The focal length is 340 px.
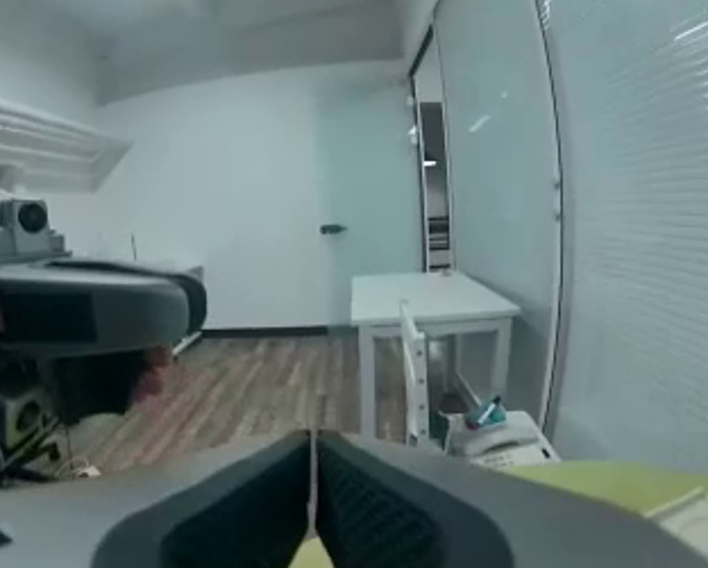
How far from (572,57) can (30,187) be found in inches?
145.79

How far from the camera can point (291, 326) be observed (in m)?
3.238

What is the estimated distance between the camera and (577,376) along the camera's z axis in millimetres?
1005

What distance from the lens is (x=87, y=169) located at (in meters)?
2.825

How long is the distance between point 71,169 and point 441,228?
368.4cm

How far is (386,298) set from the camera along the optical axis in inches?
58.89

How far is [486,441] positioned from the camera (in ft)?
3.056

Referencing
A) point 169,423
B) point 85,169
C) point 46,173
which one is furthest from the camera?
point 85,169

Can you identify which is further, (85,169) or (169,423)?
(85,169)

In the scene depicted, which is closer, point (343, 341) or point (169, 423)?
point (169, 423)

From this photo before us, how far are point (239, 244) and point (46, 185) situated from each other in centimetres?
194.3

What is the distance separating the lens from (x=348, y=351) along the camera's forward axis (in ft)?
9.551

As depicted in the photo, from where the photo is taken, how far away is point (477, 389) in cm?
190.3

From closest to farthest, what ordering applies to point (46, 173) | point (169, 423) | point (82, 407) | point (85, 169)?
point (82, 407), point (169, 423), point (46, 173), point (85, 169)

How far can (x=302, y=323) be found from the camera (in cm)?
324.1

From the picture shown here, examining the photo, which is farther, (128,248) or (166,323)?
(128,248)

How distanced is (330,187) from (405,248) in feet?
2.912

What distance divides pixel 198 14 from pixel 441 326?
356.8 centimetres

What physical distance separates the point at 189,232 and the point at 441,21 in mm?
2745

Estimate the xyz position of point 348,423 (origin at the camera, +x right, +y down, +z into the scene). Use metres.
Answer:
(-0.022, 0.776, 1.843)

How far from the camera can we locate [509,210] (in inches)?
53.79

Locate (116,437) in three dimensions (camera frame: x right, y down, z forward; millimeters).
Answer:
(-1232, 838, 1487)

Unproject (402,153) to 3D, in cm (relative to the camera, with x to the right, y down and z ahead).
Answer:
(46.0, -118.1, 299.3)
